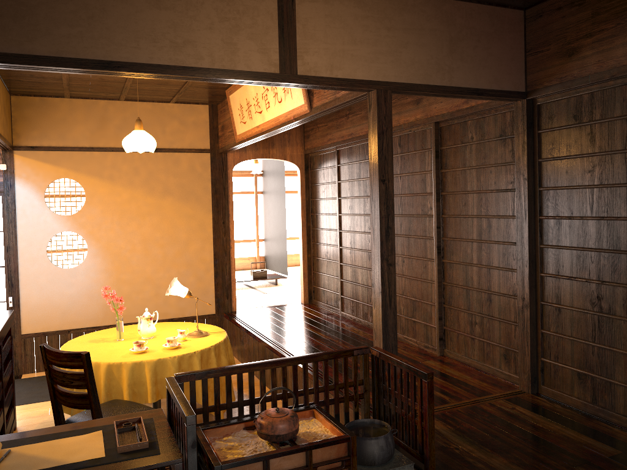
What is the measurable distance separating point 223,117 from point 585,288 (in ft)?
14.8

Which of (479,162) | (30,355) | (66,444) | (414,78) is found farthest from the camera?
(30,355)

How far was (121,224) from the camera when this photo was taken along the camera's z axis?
6.32m

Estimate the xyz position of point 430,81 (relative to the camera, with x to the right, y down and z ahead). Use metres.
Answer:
(0.72, -0.85, 3.35)

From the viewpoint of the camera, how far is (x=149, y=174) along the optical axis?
6429 millimetres

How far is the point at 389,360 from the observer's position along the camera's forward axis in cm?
295

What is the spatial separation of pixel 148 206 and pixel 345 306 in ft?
8.57

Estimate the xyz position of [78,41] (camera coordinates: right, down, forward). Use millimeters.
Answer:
(-1105, -838, 2554)

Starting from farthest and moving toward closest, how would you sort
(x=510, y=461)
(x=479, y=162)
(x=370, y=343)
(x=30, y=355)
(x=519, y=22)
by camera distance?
(x=30, y=355) > (x=370, y=343) > (x=479, y=162) > (x=519, y=22) > (x=510, y=461)

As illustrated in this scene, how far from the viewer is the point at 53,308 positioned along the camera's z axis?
19.8 feet

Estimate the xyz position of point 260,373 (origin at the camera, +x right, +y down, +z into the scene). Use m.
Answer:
(-0.28, 0.82, 2.89)

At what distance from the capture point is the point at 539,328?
3.68m

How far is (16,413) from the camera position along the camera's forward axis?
479 centimetres

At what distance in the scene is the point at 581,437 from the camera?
3.01 m

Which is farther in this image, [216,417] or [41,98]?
[41,98]

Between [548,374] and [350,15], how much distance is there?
2.66 m

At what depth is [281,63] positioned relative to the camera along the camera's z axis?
2952mm

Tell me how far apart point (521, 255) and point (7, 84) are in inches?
198

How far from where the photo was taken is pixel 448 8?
11.1ft

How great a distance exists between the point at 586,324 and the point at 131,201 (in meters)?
4.93

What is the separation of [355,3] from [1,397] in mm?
3561

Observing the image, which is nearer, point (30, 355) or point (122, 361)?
point (122, 361)

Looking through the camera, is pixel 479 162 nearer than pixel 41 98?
Yes
